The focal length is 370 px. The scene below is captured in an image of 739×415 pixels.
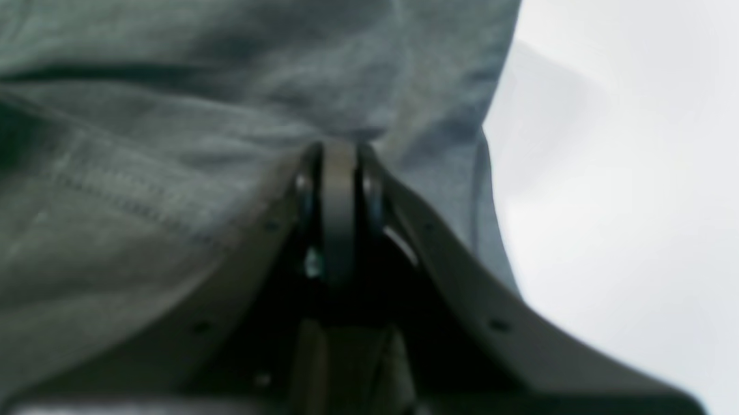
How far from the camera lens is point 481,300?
63mm

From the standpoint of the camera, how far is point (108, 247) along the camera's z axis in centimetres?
12.5

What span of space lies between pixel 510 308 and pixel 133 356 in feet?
0.18

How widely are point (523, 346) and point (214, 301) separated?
4.8 cm

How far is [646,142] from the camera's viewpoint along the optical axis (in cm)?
14.9

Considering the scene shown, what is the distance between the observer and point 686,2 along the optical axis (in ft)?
0.51

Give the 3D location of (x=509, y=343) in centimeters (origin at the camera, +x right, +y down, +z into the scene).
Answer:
(1.9, 1.9, 5.4)

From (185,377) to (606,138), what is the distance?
166mm

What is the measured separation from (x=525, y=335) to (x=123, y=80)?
0.526 feet

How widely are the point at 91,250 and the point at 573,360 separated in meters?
0.14

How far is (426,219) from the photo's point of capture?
8.4 cm

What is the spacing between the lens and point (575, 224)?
147 millimetres

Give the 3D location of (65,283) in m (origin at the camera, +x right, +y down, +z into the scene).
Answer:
(-0.105, 0.026, 0.122)

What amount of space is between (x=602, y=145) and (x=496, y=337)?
0.13 metres

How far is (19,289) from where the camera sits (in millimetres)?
120

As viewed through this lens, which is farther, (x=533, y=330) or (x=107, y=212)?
(x=107, y=212)

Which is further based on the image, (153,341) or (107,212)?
(107,212)

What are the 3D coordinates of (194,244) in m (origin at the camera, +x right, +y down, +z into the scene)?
(-0.060, 0.013, 0.125)

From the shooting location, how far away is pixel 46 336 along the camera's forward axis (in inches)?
4.65

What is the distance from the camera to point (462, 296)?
0.210 ft
